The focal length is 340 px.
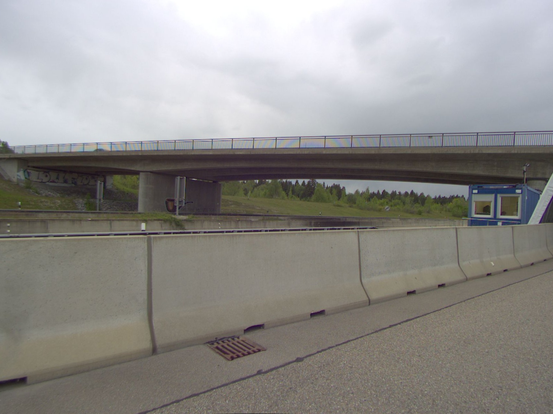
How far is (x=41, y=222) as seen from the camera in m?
17.9

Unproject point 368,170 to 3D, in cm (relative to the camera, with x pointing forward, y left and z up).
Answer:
(3850, -1022, 387)

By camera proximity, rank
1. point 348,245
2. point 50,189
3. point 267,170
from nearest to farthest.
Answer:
point 348,245 → point 267,170 → point 50,189

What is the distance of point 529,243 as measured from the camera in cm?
1129

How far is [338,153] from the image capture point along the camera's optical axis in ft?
107

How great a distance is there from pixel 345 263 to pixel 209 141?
34.0m

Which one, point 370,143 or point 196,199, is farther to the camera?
point 196,199

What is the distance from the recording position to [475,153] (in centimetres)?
2925

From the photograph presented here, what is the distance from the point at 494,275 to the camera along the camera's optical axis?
8.47 m

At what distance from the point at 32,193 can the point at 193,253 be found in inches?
2149

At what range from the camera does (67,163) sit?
47.9 m

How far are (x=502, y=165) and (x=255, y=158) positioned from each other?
22.8 meters

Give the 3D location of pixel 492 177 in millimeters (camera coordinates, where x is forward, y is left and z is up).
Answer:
(34804, -21181, 2745)

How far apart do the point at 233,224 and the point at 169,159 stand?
17.9 meters

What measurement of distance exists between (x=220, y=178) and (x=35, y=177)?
29.8 metres

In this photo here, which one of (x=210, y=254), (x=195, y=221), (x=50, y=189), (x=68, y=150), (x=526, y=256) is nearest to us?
(x=210, y=254)

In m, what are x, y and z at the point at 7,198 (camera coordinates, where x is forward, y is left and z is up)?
(37.57, 31.04, 0.90)

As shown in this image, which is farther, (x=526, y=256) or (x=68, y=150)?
(x=68, y=150)

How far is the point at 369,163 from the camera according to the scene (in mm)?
33546

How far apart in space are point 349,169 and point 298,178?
970 centimetres

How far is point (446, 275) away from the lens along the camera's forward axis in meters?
7.34

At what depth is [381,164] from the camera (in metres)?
33.2

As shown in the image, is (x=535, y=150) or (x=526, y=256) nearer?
(x=526, y=256)
